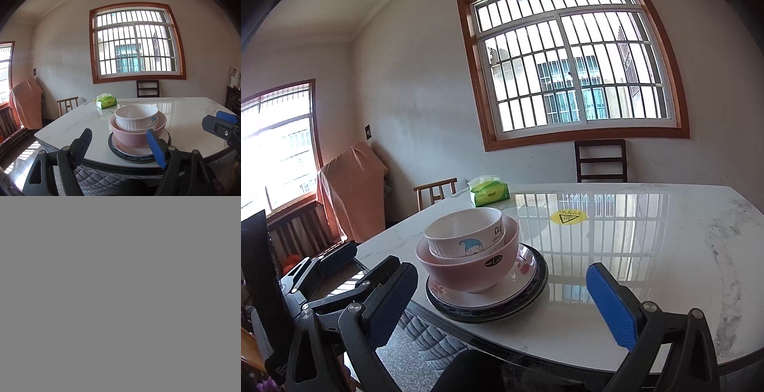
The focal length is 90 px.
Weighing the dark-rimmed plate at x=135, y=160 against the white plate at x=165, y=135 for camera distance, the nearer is the dark-rimmed plate.
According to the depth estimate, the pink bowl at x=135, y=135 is 0.174 meters from the camera.
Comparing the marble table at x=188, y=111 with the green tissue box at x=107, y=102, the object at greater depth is the green tissue box.
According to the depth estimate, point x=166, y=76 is 1.225 meters from the camera.
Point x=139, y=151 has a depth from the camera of 0.205 meters.
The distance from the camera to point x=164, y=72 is 1.318 meters.
